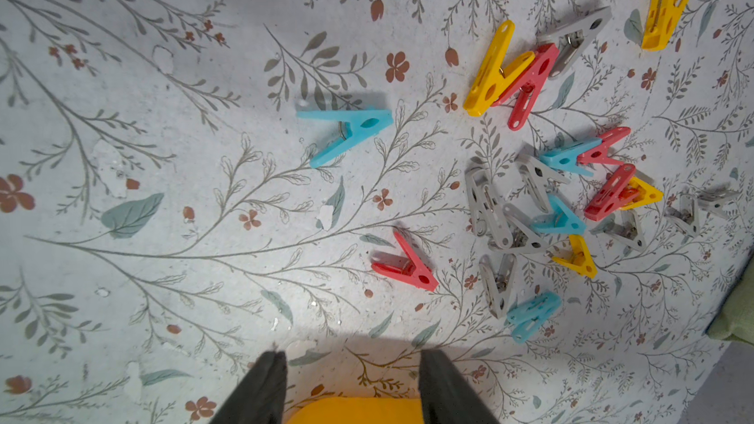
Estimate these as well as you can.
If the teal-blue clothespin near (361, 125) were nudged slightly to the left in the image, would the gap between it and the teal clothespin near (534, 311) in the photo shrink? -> No
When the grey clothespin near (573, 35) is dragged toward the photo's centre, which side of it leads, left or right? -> Left
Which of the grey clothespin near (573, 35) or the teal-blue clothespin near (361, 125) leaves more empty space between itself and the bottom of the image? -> The grey clothespin
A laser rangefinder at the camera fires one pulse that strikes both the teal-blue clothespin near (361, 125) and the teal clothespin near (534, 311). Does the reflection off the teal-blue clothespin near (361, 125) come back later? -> No
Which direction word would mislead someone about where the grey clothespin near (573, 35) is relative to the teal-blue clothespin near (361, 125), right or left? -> Left
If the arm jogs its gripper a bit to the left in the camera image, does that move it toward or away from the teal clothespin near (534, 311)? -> Away from
